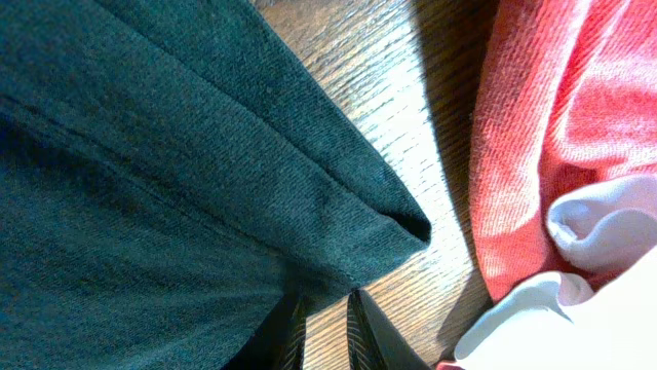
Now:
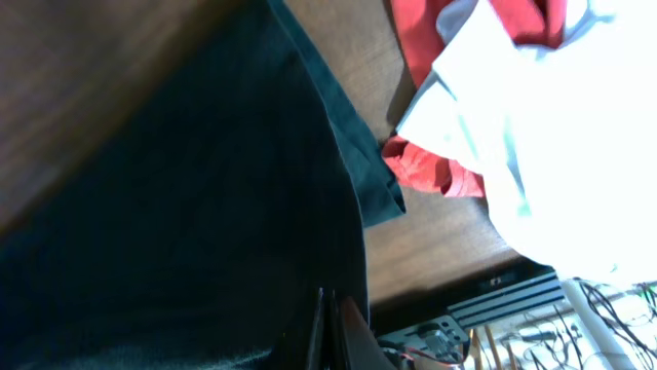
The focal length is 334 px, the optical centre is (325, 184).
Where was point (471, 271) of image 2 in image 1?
out of view
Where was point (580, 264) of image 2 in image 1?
out of view
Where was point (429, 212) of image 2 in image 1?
out of view
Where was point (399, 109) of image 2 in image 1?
[459, 325]
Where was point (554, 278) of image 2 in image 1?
out of view
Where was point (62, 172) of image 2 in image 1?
out of view
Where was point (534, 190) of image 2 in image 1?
out of view
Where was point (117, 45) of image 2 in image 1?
out of view
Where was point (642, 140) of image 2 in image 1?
out of view
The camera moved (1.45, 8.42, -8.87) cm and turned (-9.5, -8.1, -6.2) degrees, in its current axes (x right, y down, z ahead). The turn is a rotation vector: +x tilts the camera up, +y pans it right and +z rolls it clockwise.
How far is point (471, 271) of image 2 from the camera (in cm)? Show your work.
Same point in image 1: out of view, so can't triangulate
Estimated depth ≈ 32.0 cm
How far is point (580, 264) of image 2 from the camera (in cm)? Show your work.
Same point in image 1: out of view, so can't triangulate
Estimated depth ≈ 28.9 cm
